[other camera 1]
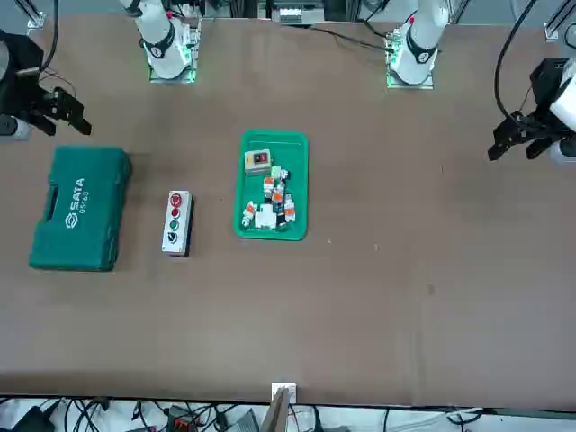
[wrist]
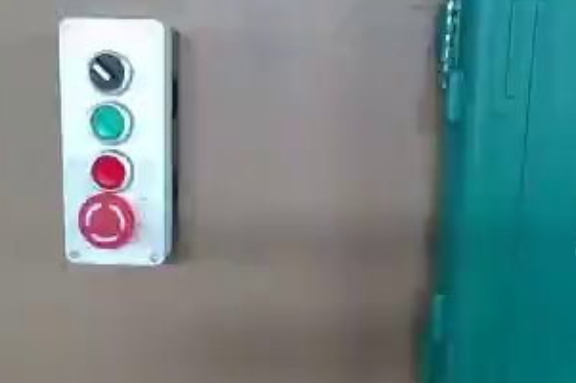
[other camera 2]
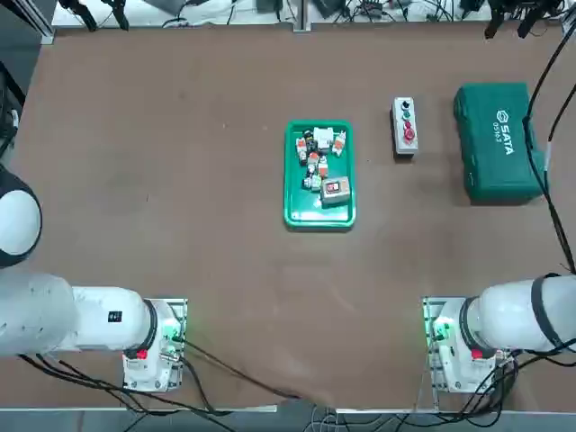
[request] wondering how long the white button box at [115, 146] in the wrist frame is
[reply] 16.7 cm.
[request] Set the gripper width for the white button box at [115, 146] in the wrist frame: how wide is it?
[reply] 7.7 cm.
